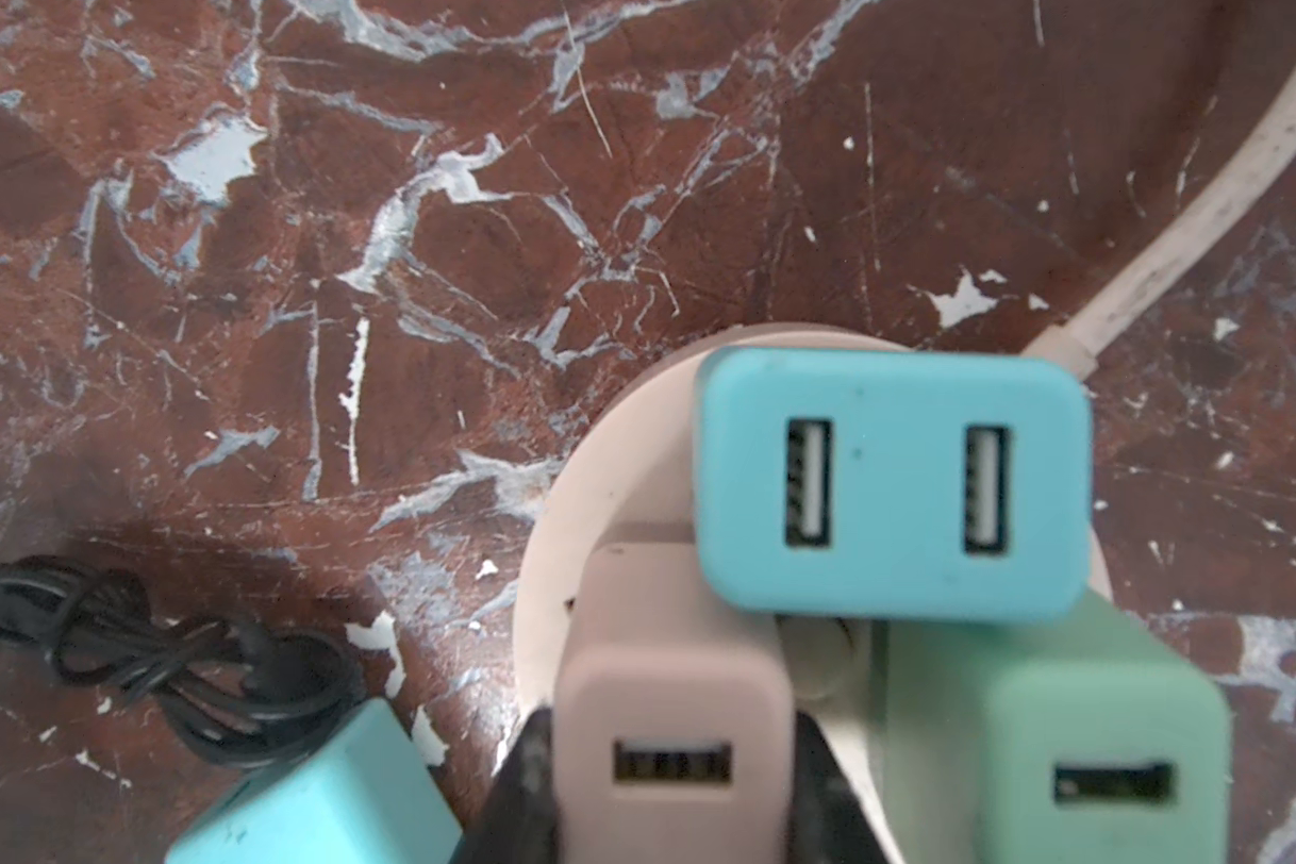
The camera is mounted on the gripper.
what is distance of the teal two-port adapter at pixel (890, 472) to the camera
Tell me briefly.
From the lens, the teal two-port adapter at pixel (890, 472) is about 7 centimeters away.

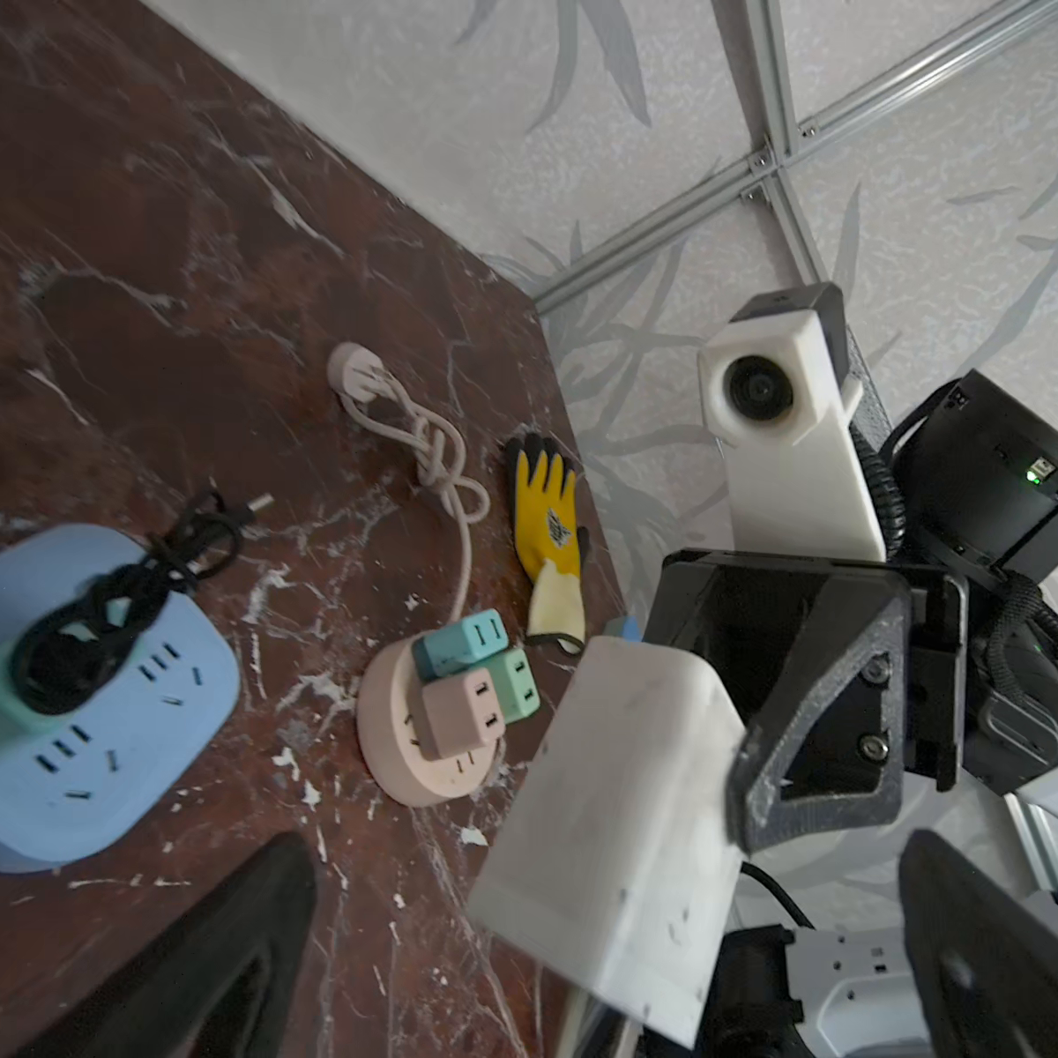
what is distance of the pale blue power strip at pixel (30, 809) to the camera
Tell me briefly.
From the lens, the pale blue power strip at pixel (30, 809) is about 19 centimeters away.

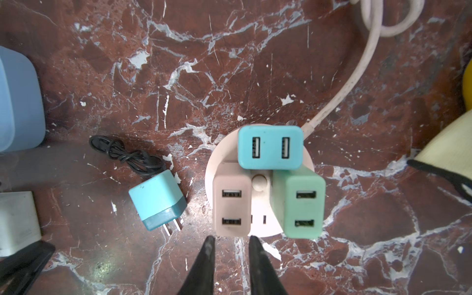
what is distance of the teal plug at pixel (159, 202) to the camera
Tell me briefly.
From the lens, the teal plug at pixel (159, 202) is about 16 centimeters away.

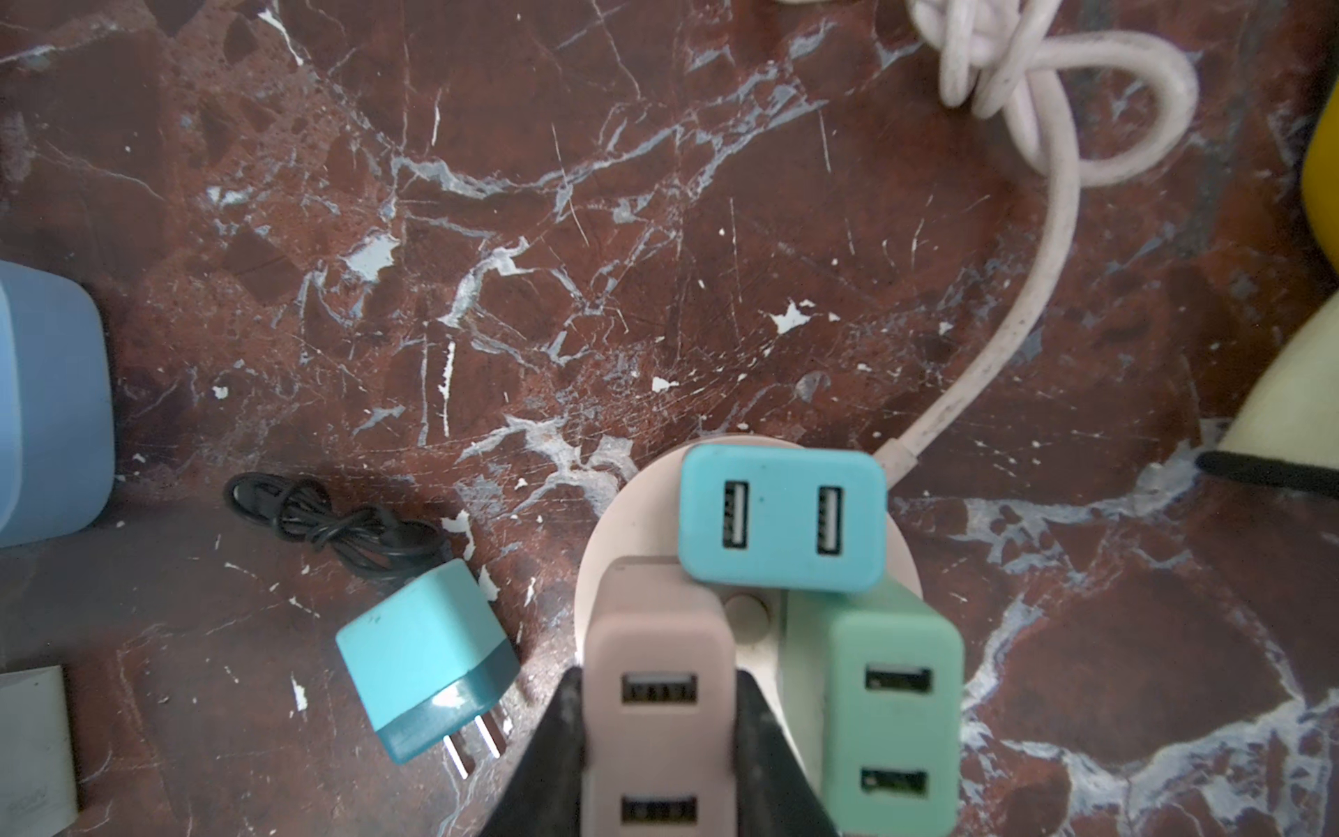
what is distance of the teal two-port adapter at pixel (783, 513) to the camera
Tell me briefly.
From the lens, the teal two-port adapter at pixel (783, 513) is about 9 centimeters away.

